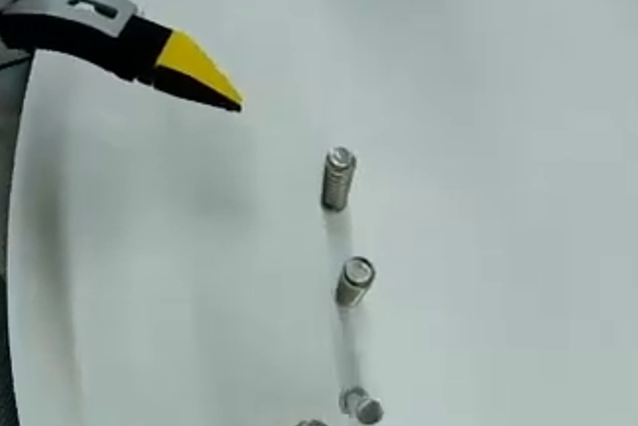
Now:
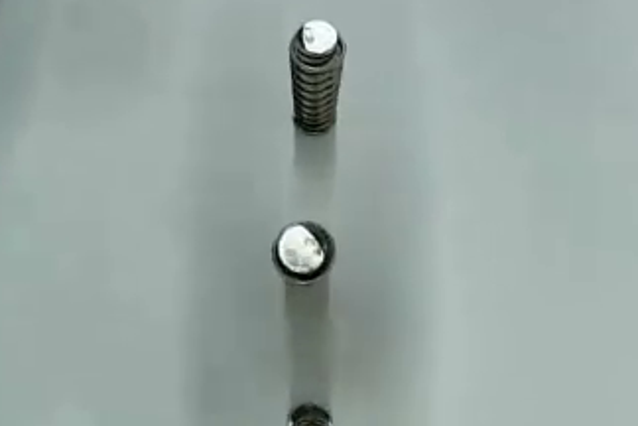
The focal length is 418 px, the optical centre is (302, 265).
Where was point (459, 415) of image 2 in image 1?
[467, 369]
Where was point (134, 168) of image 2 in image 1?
[222, 253]
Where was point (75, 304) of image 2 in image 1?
[194, 351]
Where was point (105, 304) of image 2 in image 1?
[217, 346]
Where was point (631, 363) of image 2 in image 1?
[581, 314]
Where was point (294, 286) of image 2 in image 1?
[344, 309]
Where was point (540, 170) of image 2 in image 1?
[481, 204]
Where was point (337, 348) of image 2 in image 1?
[379, 341]
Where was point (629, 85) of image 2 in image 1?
[535, 126]
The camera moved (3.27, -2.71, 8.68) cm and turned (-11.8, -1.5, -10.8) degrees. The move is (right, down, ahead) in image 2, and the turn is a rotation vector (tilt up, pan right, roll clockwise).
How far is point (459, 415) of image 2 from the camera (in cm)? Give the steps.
Match in image 1: (467, 369)
Lens distortion: too large to triangulate
Depth by eye ≈ 15.0 cm
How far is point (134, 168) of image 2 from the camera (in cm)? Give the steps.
Match in image 1: (222, 253)
Lens distortion: too large to triangulate
Depth by eye ≈ 15.7 cm
